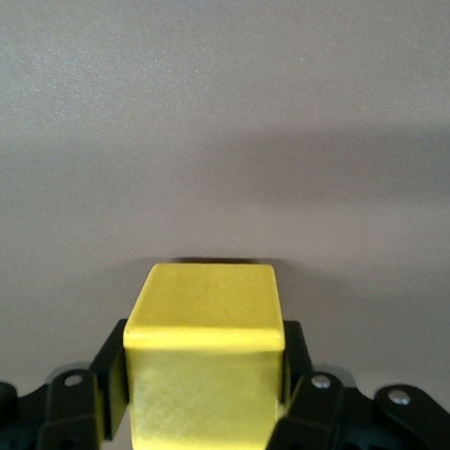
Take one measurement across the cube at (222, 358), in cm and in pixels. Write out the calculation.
Real size ≈ 4.8 cm
Edge pixels: (125, 358), (283, 358)
Size in pixels = 283 − 125 = 158 px
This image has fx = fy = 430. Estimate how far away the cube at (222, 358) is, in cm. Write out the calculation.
Depth = focal length × real size ÷ size in pixels = 430 × 4.8 ÷ 158 = 13.1 cm
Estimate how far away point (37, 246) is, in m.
0.191
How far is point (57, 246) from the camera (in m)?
0.190
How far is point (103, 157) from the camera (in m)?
0.182
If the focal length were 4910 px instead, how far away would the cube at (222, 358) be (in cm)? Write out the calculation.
Depth = focal length × real size ÷ size in pixels = 4910 × 4.8 ÷ 158 = 149.2 cm
